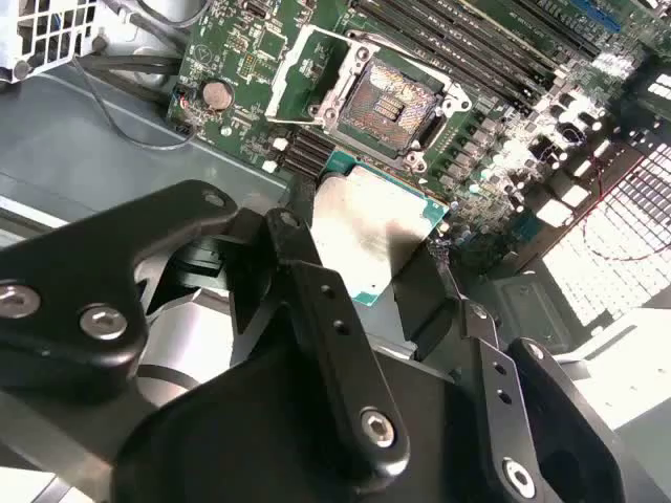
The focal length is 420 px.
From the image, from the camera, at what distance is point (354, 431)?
6.1 centimetres

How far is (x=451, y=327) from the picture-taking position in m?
0.117

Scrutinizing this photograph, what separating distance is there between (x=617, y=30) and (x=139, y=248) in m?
0.320

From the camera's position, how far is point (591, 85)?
288 mm

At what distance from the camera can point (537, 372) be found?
0.347 feet

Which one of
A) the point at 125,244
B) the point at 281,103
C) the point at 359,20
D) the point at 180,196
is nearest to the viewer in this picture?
the point at 125,244

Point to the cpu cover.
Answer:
(278, 89)

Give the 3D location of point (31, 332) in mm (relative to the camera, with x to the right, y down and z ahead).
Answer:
(-41, 11, 56)

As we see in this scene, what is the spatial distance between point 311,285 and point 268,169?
24.0 cm

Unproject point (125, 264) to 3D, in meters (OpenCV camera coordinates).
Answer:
(-0.037, 0.003, 0.074)

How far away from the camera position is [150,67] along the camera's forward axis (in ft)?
0.981

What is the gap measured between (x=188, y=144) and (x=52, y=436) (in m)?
0.287

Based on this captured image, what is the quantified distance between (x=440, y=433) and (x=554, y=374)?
45mm

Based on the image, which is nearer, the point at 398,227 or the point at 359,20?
the point at 398,227

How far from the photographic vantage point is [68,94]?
0.930 ft

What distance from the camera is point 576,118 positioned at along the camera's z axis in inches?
11.83

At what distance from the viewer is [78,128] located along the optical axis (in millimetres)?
262

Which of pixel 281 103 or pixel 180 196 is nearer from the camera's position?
pixel 180 196
